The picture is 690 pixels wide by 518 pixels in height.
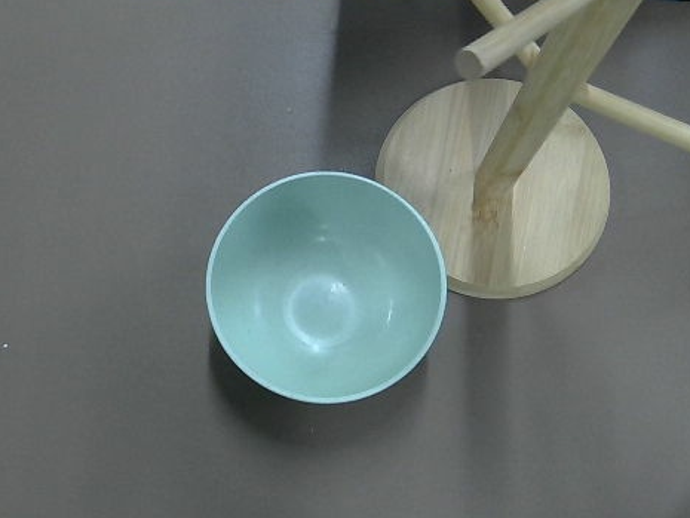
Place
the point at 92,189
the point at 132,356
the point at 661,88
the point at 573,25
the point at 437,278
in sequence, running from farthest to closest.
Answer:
the point at 661,88, the point at 92,189, the point at 132,356, the point at 437,278, the point at 573,25

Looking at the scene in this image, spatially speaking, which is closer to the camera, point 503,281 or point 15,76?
point 503,281

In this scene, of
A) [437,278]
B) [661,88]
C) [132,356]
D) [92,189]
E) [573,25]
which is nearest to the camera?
[573,25]

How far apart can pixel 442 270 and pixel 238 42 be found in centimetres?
23.2

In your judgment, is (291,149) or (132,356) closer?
(132,356)

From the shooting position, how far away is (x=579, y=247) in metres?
0.443

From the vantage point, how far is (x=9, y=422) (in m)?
0.409

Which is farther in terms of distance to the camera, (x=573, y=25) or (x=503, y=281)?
(x=503, y=281)

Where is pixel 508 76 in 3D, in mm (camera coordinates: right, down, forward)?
(112, -125, 488)

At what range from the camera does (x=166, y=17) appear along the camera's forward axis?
496 millimetres

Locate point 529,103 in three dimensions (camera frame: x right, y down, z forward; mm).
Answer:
(88, -75, 341)

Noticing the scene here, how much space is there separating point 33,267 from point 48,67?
149 millimetres

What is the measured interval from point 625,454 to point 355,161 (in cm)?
24.8

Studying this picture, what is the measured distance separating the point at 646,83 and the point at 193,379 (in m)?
0.364

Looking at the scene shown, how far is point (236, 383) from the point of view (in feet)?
1.382

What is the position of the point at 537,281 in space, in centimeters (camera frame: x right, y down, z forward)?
(11.9, 1.4, 43.6)

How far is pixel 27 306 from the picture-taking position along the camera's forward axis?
431 mm

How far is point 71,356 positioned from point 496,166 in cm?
28.5

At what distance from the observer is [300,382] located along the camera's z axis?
389 mm

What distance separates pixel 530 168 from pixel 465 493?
20.9cm

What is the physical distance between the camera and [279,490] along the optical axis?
0.403 m

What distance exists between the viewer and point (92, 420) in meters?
0.412

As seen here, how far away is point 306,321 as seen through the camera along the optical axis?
0.424m
